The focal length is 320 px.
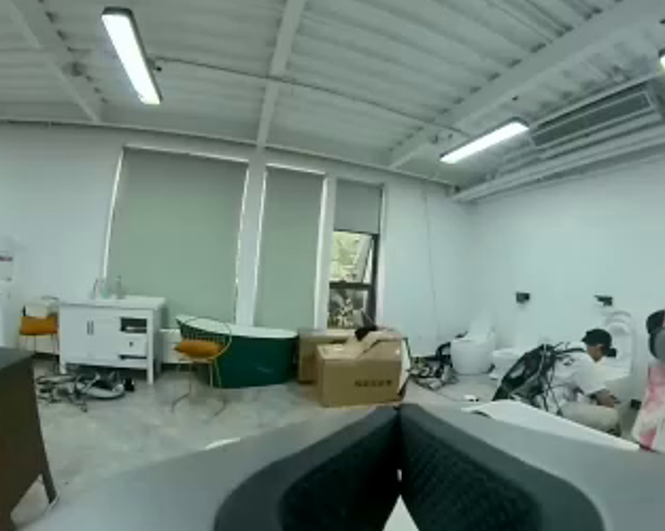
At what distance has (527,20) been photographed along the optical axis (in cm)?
141.2

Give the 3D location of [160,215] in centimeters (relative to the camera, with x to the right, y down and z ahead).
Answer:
(-194.0, -54.3, 347.7)

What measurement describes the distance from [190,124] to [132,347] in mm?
2329

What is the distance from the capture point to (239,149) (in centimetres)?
369.4

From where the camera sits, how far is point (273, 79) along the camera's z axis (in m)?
2.198

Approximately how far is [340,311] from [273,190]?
1.760m

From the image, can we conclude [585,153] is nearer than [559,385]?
No

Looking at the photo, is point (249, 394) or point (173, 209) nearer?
point (249, 394)

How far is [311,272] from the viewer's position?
13.129 ft

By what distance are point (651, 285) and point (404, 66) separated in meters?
2.856

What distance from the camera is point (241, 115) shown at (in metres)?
3.229

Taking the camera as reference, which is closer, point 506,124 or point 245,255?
point 506,124

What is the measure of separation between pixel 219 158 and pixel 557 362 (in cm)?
387.1

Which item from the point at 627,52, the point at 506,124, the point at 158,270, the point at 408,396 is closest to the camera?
the point at 627,52

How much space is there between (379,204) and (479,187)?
53.62 inches

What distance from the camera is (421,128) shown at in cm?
312.5

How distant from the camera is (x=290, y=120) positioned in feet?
10.657

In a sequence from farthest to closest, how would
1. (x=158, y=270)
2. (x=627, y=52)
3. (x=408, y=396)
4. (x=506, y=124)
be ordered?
(x=158, y=270), (x=408, y=396), (x=506, y=124), (x=627, y=52)

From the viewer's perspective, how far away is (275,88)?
7.984 feet

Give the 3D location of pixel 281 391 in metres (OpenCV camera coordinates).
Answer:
(-0.520, 1.227, 3.052)

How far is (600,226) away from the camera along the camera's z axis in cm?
249.8

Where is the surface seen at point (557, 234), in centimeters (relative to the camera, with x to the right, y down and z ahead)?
(251.1, -34.7, 301.5)

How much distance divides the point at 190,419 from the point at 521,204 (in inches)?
165.18
